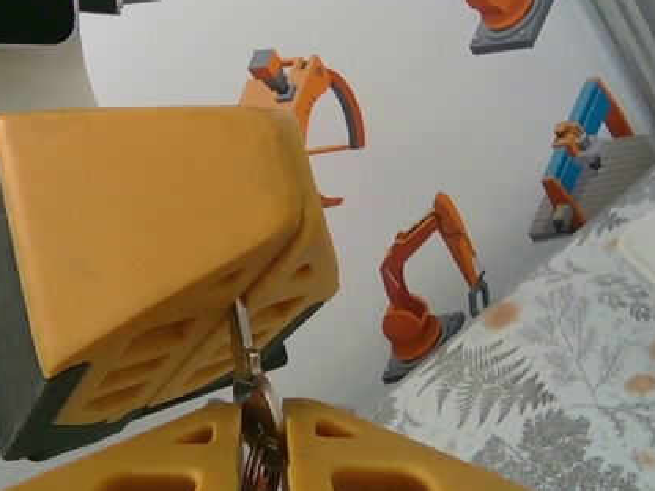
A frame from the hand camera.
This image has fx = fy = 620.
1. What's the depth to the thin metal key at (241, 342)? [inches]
About 3.5 in
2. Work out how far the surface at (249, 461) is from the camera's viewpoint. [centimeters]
About 8.8 cm
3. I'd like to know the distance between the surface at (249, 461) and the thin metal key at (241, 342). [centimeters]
About 1.7 cm
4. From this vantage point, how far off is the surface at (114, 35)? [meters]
About 0.582 m
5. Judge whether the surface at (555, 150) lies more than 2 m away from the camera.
Nope
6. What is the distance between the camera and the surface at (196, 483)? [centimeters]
About 7.1 cm
